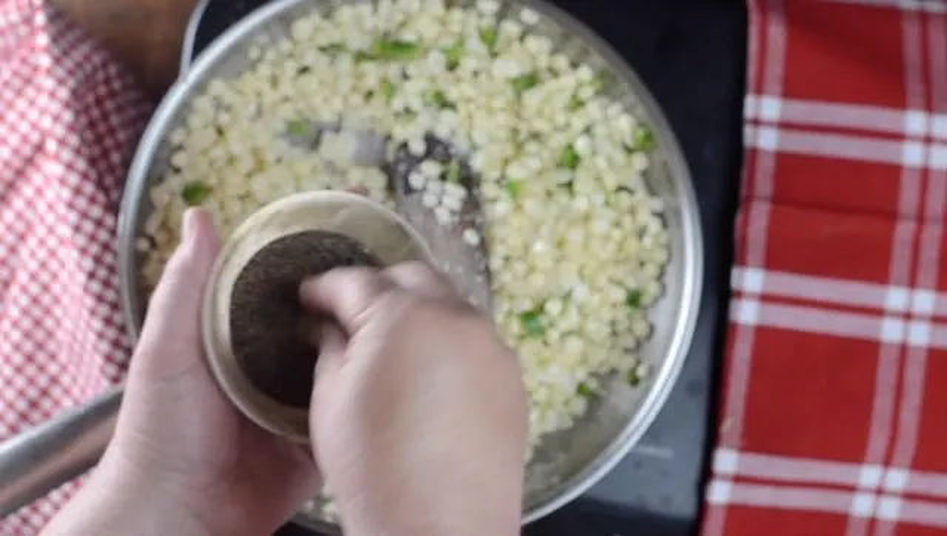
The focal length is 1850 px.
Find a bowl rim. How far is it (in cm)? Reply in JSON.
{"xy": [219, 296], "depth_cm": 58.7}
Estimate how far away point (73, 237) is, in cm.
70.9
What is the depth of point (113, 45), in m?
0.755
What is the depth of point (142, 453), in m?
0.583
